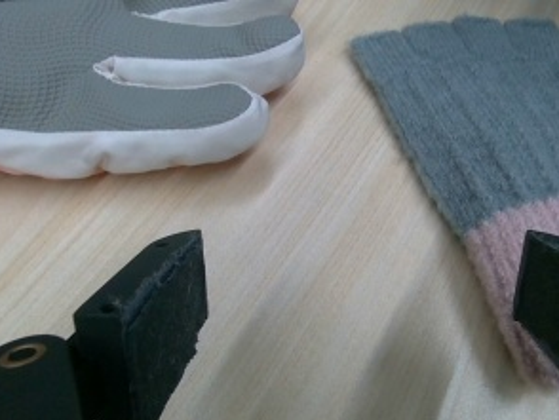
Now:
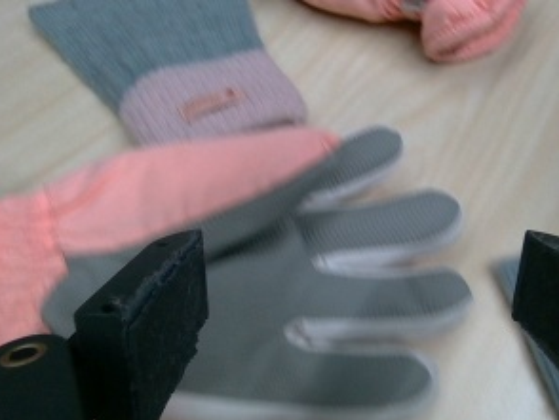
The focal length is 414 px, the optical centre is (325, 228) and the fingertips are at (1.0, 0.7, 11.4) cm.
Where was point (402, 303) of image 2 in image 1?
[228, 45]
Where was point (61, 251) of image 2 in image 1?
out of view
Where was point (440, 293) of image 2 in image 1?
[270, 33]
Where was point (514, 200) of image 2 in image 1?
out of view
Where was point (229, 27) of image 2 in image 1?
out of view
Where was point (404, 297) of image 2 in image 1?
[230, 41]
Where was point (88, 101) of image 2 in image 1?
out of view
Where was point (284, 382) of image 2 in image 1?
[94, 112]
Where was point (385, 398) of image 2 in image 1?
[203, 119]
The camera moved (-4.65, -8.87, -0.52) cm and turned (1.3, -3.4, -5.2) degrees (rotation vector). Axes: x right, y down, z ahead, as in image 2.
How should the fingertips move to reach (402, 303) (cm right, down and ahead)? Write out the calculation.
Match in image 1: (228, 45)
Lens distortion: small
Without the rotation = (228, 45) rotated by (-1.3, 3.4, 5.2) degrees = (270, 51)
Parallax in y = 51 - 303 = -252 px
Pixels from centre = 51 - 228 = -177 px
Depth = (focal length × move down - pixels from centre × move ahead) / parallax = (414 × (-8.87) - (-177) × (-0.52)) / (-252) = (-3672.18 - 92.04) / (-252) = -3764.22 / (-252) = 14.9 cm
Right of the camera = (x - centre x) × depth / focal length = (402 - 325) × 14.9 / 414 = 2.8 cm
Down from the camera = (y - centre y) × depth / focal length = (303 - 228) × 14.9 / 414 = 2.7 cm
From the fingertips = (right, down, depth) - fingertips = (2.8, 2.7, 14.9) - (1.0, 0.7, 11.4) = (1.8, 2.0, 3.5) cm
Between the fingers? no
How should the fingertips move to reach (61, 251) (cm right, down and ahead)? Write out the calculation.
Match in image 1: out of view, so can't triangulate
Estimated depth ≈ 16.0 cm
Right of the camera = (x - centre x) × depth / focal length = (61 - 325) × 16.0 / 414 = -10.2 cm
Down from the camera = (y - centre y) × depth / focal length = (251 - 228) × 16.0 / 414 = 0.9 cm
From the fingertips = (right, down, depth) - fingertips = (-10.2, 0.9, 16.0) - (1.0, 0.7, 11.4) = (-11.2, 0.2, 4.6) cm
Between the fingers? no
